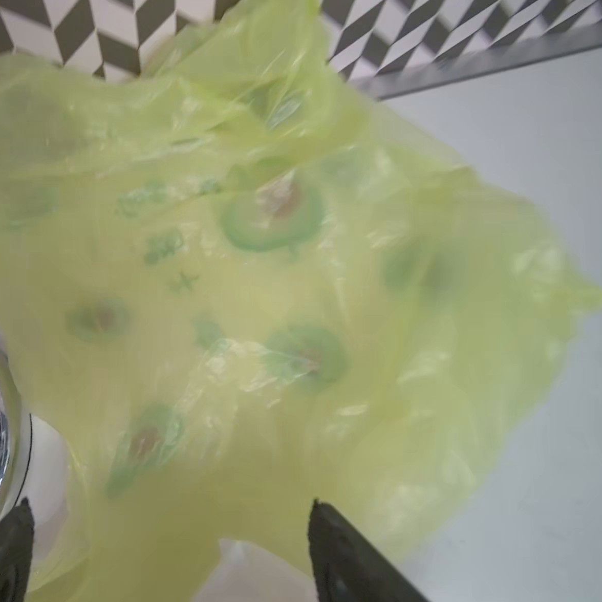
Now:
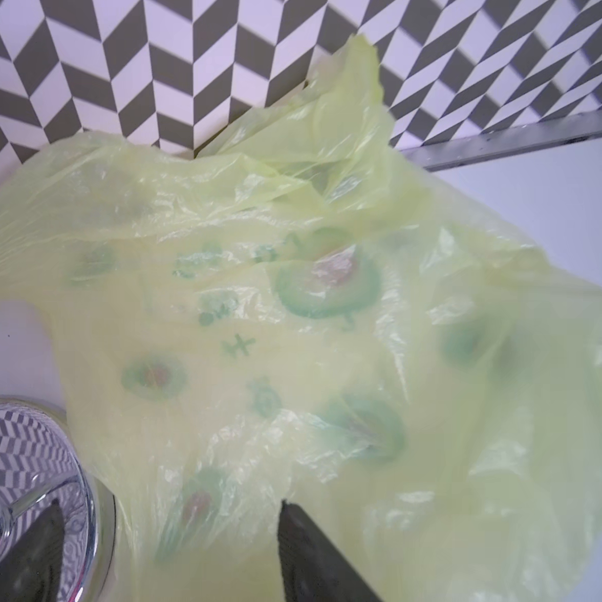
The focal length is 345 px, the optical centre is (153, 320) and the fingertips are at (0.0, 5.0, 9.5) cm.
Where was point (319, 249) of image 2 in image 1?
[262, 178]
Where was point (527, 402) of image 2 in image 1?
[452, 313]
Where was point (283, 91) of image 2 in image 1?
[229, 4]
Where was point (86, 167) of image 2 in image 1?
[8, 93]
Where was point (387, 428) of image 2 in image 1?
[328, 353]
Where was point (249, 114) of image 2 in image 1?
[185, 31]
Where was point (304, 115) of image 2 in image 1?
[239, 31]
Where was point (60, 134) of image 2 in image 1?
out of view
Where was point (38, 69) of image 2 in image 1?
out of view
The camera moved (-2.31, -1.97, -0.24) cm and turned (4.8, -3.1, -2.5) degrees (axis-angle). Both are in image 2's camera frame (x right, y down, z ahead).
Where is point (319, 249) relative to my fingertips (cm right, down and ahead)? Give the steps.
Match in image 1: (262, 178)
Lens distortion: small, but non-square pixels can throw off triangulation
Estimated depth ≈ 23.9 cm
Right of the camera ≈ 11.4 cm
Down from the camera ≈ -4.7 cm
Offset = (right, down, depth) - fingertips = (11.4, -4.7, 23.9) - (0.0, 5.0, 9.5) = (11.4, -9.7, 14.4) cm
Between the fingers? no
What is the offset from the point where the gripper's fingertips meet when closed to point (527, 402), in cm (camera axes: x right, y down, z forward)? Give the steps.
Match in image 1: (452, 313)
Lens distortion: small, but non-square pixels can throw off triangulation
Estimated depth ≈ 18.7 cm
Right of the camera ≈ 20.3 cm
Down from the camera ≈ 4.1 cm
Offset = (right, down, depth) - fingertips = (20.3, 4.1, 18.7) - (0.0, 5.0, 9.5) = (20.3, -0.9, 9.2) cm
Between the fingers? no
